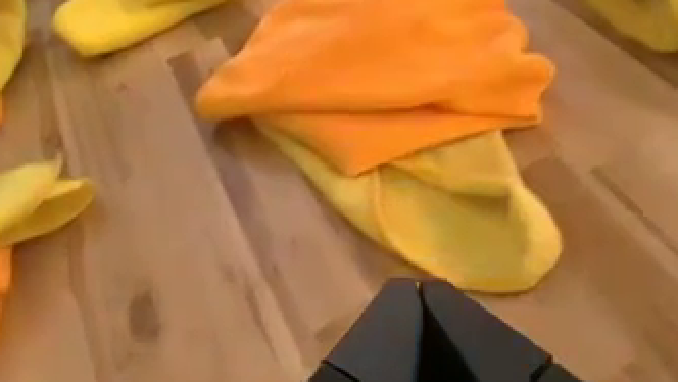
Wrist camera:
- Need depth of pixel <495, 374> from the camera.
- approx. 2.8 inches
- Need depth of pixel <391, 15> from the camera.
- approx. 15.6 inches
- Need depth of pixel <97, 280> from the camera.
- approx. 14.8 inches
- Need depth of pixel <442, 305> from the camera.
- approx. 3.6 inches
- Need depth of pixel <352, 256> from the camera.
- approx. 13.6 inches
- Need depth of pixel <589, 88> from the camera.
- approx. 15.2 inches
